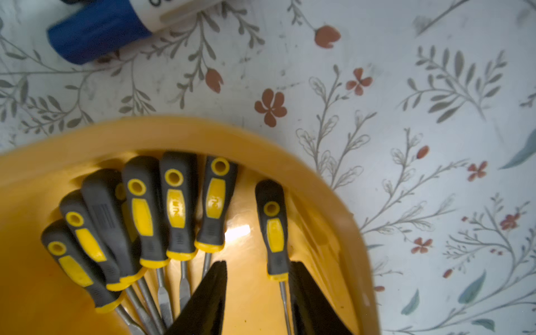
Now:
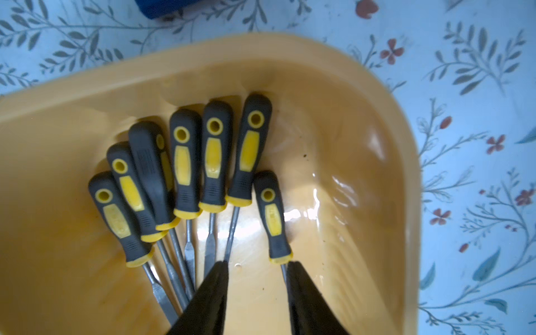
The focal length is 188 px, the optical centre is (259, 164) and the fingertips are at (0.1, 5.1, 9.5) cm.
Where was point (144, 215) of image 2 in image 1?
[107, 265]
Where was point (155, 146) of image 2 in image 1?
[114, 199]
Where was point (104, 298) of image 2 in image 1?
out of view
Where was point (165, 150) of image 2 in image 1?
[123, 198]
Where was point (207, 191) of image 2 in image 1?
[175, 240]
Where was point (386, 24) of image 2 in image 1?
[351, 53]
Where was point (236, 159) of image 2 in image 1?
[203, 206]
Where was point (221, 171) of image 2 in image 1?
[187, 221]
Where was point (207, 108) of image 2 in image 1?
[164, 159]
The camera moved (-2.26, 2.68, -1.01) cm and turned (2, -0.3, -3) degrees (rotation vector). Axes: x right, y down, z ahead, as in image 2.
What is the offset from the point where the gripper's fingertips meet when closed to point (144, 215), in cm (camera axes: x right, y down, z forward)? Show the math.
Match in image 1: (107, 265)
Lens distortion: small
With the camera's turn undone = (107, 265) rotated by (-2, 0.3, 3) degrees = (100, 265)
Disparity in y = 265 - 215 = 50 px
Pixels from centre = 265 - 164 = 101 px
Depth = (focal length * move down - pixels from centre * move ahead) / disparity = (188 * 2.68 - 101 * (-1.01)) / 50 = (503.84 - (-102.01)) / 50 = 605.85 / 50 = 12.1 cm
Right of the camera ≈ -7.4 cm
Down from the camera ≈ 3.1 cm
Offset = (right, down, depth) - fingertips = (-7.4, 3.1, 12.1) - (0.1, 5.1, 9.5) = (-7.5, -2.0, 2.6) cm
Would closing now pinch that exact spot? no
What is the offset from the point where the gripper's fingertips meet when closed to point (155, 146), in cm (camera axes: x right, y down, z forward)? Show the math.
Match in image 1: (114, 199)
Lens distortion: small
With the camera's turn undone = (114, 199) rotated by (-2, 0.3, 3) degrees = (113, 198)
Disparity in y = 198 - 146 = 52 px
Pixels from centre = 198 - 164 = 34 px
Depth = (focal length * move down - pixels from centre * move ahead) / disparity = (188 * 2.68 - 34 * (-1.01)) / 52 = (503.84 - (-34.34)) / 52 = 538.18 / 52 = 10.3 cm
Right of the camera = (x - centre x) * depth / focal length = (155 - 259) * 10.3 / 188 = -5.7 cm
Down from the camera = (y - centre y) * depth / focal length = (146 - 164) * 10.3 / 188 = -1.0 cm
Offset = (right, down, depth) - fingertips = (-5.7, -1.0, 10.3) - (0.1, 5.1, 9.5) = (-5.8, -6.1, 0.8) cm
Would closing now pinch that exact spot? no
